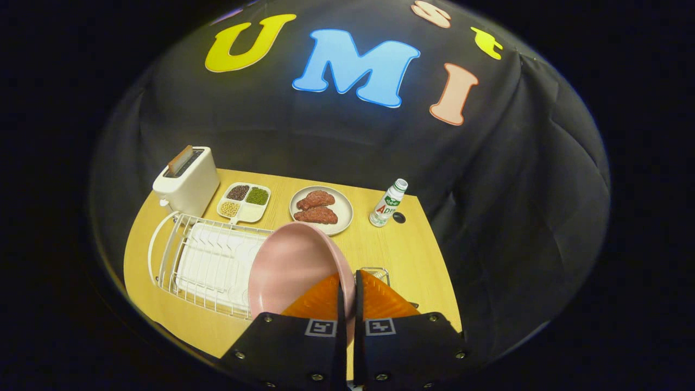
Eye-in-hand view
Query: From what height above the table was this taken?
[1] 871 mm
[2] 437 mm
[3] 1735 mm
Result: 2
